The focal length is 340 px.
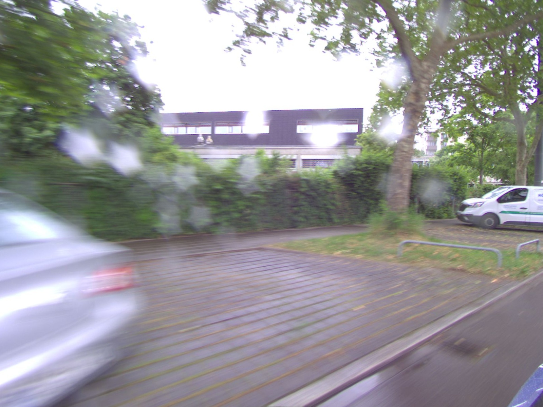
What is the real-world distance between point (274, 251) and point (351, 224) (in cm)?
648

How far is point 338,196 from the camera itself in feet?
41.9

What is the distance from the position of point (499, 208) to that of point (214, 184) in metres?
12.2

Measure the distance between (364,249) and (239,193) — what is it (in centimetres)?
410

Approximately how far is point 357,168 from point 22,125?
16.3m

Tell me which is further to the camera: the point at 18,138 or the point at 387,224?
the point at 18,138

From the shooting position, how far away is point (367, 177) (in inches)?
546

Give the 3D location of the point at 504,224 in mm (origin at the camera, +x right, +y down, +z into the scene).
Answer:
(11085, 962, 15768)

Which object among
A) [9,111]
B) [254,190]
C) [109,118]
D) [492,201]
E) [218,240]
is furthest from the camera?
[109,118]

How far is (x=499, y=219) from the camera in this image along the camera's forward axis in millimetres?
14155

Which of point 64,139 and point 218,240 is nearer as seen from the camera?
point 218,240

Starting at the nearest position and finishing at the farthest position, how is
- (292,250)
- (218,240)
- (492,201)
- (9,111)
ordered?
(292,250), (218,240), (492,201), (9,111)

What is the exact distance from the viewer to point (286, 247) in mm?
7730

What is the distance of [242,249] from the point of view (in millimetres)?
7421

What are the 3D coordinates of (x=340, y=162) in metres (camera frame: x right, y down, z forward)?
(2.88, -1.63, 13.86)

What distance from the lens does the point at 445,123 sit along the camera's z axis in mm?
21781

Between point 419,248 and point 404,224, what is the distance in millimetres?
1092

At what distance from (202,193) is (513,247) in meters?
8.85

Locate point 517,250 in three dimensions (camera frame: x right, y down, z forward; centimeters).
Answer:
(638, 117, 858)

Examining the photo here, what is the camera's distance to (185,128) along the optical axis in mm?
51857

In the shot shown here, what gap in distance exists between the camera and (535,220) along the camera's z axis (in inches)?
541

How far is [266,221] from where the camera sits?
1087 centimetres

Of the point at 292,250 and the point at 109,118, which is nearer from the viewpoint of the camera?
the point at 292,250
